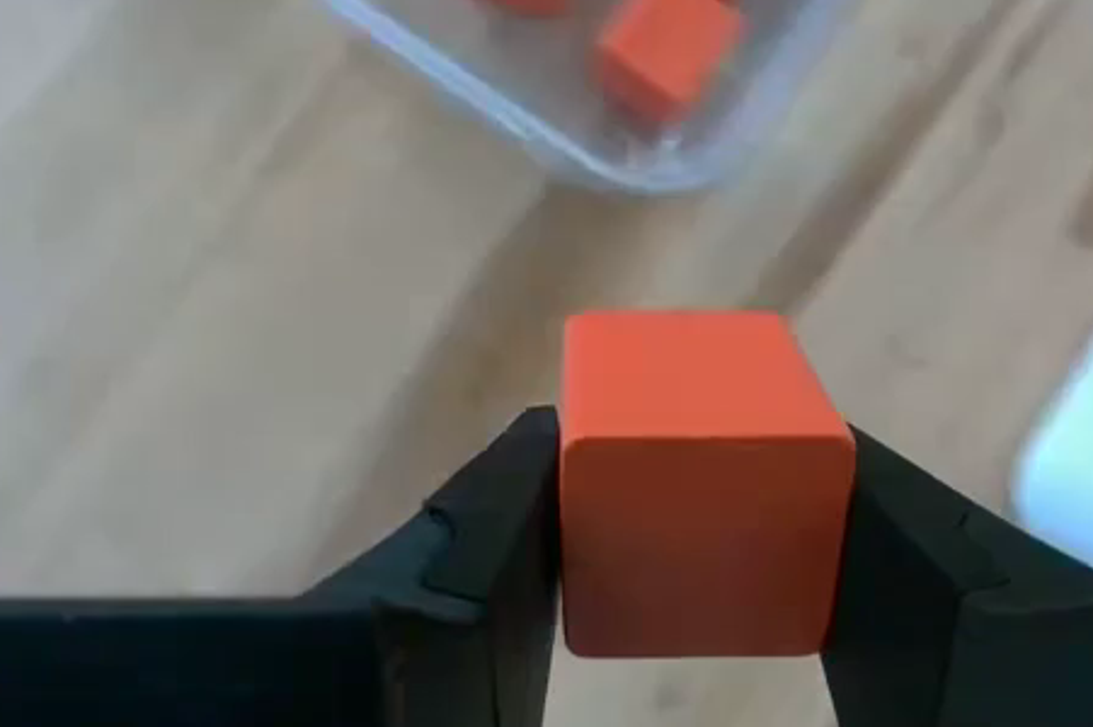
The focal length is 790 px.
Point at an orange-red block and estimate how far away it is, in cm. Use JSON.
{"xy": [699, 510], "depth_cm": 8.1}
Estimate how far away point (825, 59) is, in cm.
24.7
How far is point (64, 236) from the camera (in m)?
0.226
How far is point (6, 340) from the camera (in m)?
0.225
